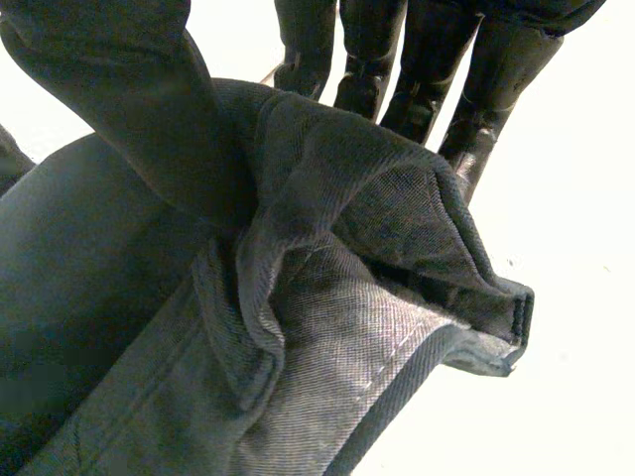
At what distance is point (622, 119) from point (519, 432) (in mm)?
486

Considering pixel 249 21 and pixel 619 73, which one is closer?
pixel 619 73

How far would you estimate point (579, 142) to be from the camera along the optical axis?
599 millimetres

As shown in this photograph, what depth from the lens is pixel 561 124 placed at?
2.023 feet

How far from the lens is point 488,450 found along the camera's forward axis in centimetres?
54.8

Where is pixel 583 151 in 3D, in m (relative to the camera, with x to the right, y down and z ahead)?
(0.414, -0.128, 0.594)

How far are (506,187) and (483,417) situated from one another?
353 millimetres

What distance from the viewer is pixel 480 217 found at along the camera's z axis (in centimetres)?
63.3

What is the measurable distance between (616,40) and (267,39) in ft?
2.161

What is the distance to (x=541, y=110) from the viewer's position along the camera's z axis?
634 millimetres

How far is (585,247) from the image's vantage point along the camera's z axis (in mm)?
560

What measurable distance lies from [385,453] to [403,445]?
1.24 inches

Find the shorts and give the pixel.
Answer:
(327, 326)

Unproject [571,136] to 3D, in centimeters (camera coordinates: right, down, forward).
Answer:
(40.3, -15.4, 60.7)

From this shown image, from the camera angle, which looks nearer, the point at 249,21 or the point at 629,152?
the point at 629,152

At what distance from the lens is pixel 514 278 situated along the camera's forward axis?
1.935 ft

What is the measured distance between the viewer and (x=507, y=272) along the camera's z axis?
0.595 metres
